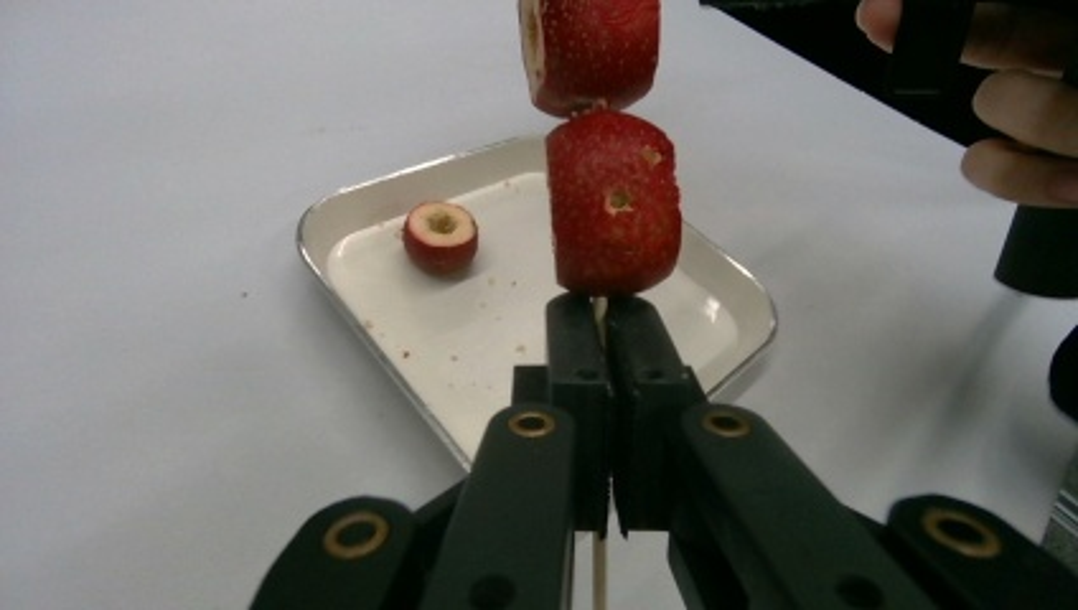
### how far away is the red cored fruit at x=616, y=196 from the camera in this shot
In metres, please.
0.088 metres

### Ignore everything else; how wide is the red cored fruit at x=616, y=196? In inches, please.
0.8 inches

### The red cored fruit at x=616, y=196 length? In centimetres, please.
3.1 centimetres

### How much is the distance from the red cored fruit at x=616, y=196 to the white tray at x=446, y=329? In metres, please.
0.127 metres

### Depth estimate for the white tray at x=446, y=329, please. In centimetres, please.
20.3 centimetres

